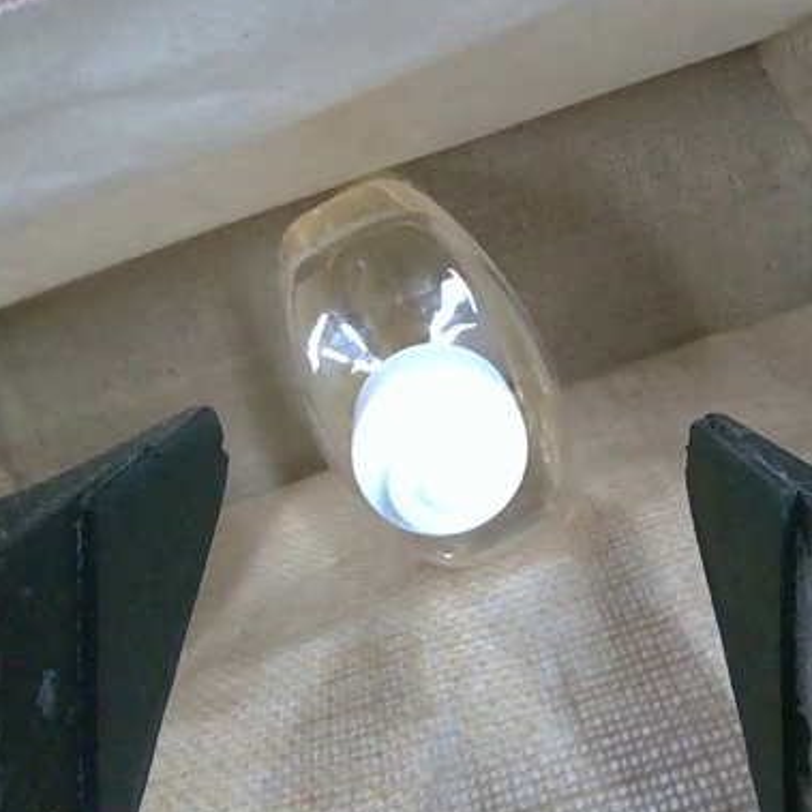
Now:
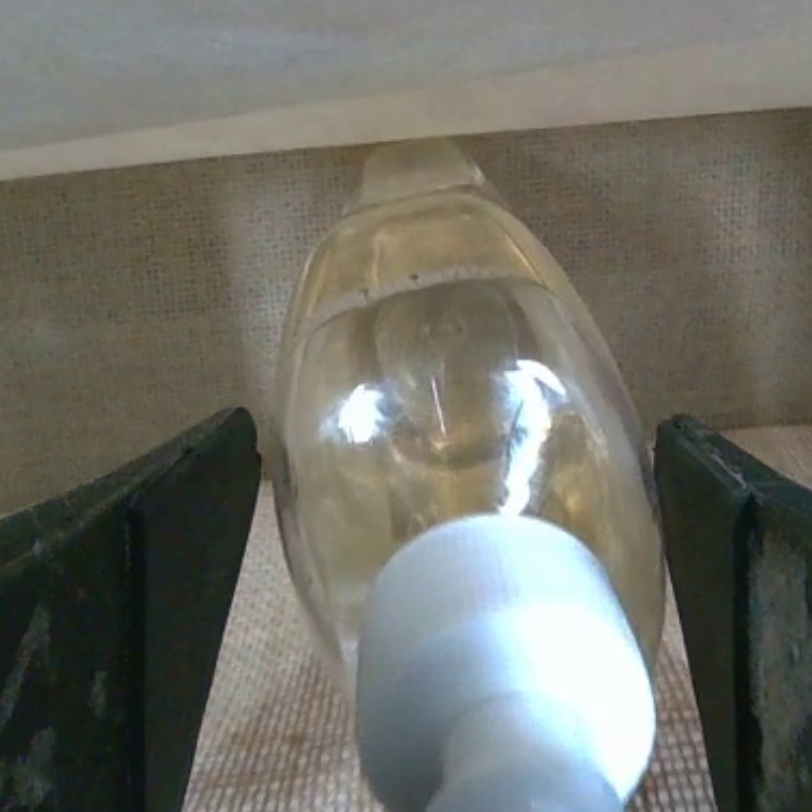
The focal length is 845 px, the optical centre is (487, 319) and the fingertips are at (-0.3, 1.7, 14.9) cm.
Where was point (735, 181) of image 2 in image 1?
[624, 149]
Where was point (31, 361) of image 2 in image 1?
[117, 421]
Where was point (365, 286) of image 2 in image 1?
[313, 242]
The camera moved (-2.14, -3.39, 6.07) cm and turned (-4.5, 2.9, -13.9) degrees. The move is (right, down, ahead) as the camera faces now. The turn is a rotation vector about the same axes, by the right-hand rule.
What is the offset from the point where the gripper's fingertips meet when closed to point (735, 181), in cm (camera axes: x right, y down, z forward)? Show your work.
Match in image 1: (624, 149)
Lens distortion: small
Corrected for the turn = (624, 149) rotated by (4.5, -2.9, 13.9) degrees = (628, 114)
Disparity in x = 628 − 735 = -107 px
Pixels from centre = 628 − 487 = 141 px
Depth = (focal length × move right − pixels from centre × move ahead) / disparity = (845 × (-2.14) − 141 × 6.07) / (-107) = (-1808.3 − 855.87) / (-107) = -2664.17 / (-107) = 24.9 cm
Right of the camera = (x − centre x) × depth / focal length = (735 − 487) × 24.9 / 845 = 7.3 cm
Down from the camera = (y − centre y) × depth / focal length = (181 − 319) × 24.9 / 845 = -4.1 cm
From the fingertips = (right, down, depth) − fingertips = (7.3, -4.1, 24.9) − (-0.3, 1.7, 14.9) = (7.6, -5.8, 10.0) cm
Between the fingers? no
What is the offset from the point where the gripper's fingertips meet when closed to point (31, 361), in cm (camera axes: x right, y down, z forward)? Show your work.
Match in image 1: (117, 421)
Lens distortion: small
Corrected for the turn = (117, 421) rotated by (4.5, -2.9, 13.9) degrees = (60, 258)
Disparity in y = 258 − 361 = -103 px
Pixels from centre = 258 − 319 = -61 px
Depth = (focal length × move down − pixels from centre × move ahead) / disparity = (845 × (-3.39) − (-61) × 6.07) / (-103) = (-2864.55 − (-370.27)) / (-103) = -2494.28 / (-103) = 24.2 cm
Right of the camera = (x − centre x) × depth / focal length = (31 − 487) × 24.2 / 845 = -13.1 cm
Down from the camera = (y − centre y) × depth / focal length = (361 − 319) × 24.2 / 845 = 1.2 cm
From the fingertips = (right, down, depth) − fingertips = (-13.1, 1.2, 24.2) − (-0.3, 1.7, 14.9) = (-12.8, -0.5, 9.3) cm
Between the fingers? no
